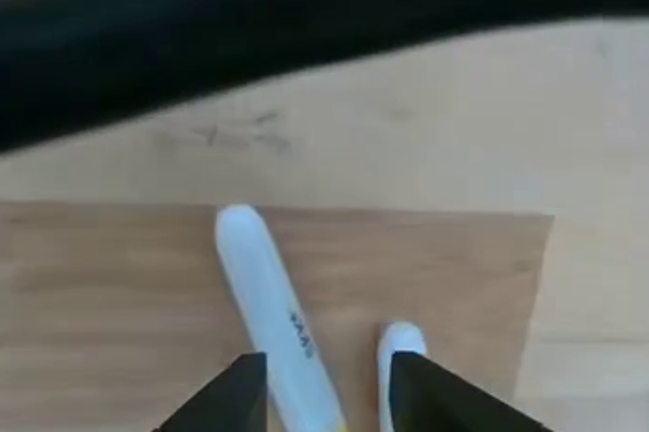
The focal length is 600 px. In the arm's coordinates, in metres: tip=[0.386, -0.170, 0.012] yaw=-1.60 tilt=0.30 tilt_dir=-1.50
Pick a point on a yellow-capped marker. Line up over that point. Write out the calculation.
Yellow-capped marker: at (293, 375)
Going straight down, the gripper lands at: (314, 356)
Gap right in the picture ~ -0.004 m
Gap up in the picture ~ -0.003 m
Picture right, in the arm's axes = (cos(yaw), sin(yaw)) = (cos(-1.60), sin(-1.60)) = (-0.029, -1.000)
Picture up, in the arm's axes = (-sin(yaw), cos(yaw)) = (1.000, -0.029)
Move = gap right * picture right + gap up * picture up = -0.004 * (-0.029, -1.000) + (-0.003) * (1.000, -0.029) = (-0.003, 0.004) m
New position = tip + move = (0.386, -0.170) + (-0.003, 0.004) = (0.383, -0.166) m
Distance to move = sqrt((-0.003)**2 + 0.004**2) = 0.005 m
Lined up before the move (within 0.02 m)? 0.005 < 0.02, so yes
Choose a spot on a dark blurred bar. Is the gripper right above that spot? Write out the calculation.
Dark blurred bar: at (147, 50)
Going straight down, the gripper lands at: (314, 356)
Gap right in the picture ~ -0.028 m
Gap up in the picture ~ 0.057 m
Picture right, in the arm's axes = (cos(yaw), sin(yaw)) = (cos(-1.60), sin(-1.60)) = (-0.029, -1.000)
Picture up, in the arm's axes = (-sin(yaw), cos(yaw)) = (1.000, -0.029)
Move = gap right * picture right + gap up * picture up = -0.028 * (-0.029, -1.000) + 0.057 * (1.000, -0.029) = (0.058, 0.026) m
New position = tip + move = (0.386, -0.170) + (0.058, 0.026) = (0.444, -0.144) m
Distance to move = sqrt(0.058**2 + 0.026**2) = 0.064 m
Lined up (within 0.02 m)? 0.064 >= 0.02, so no
